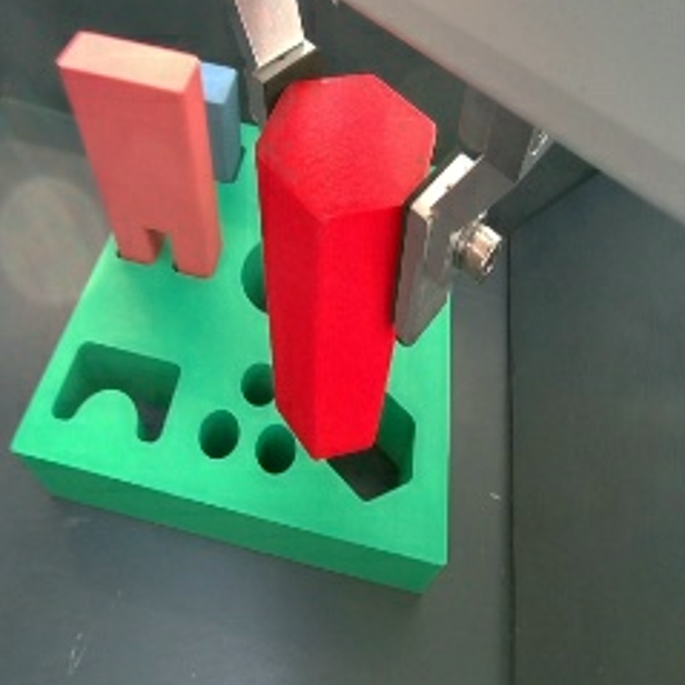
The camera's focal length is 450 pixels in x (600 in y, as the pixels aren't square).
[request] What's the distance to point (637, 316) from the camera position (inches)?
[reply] 11.0 in
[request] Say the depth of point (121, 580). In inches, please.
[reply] 9.9 in
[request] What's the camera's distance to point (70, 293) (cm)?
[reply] 32.9 cm
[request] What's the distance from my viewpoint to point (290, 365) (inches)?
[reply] 6.3 in
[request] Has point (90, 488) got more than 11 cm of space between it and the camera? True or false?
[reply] True
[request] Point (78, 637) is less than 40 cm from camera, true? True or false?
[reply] True
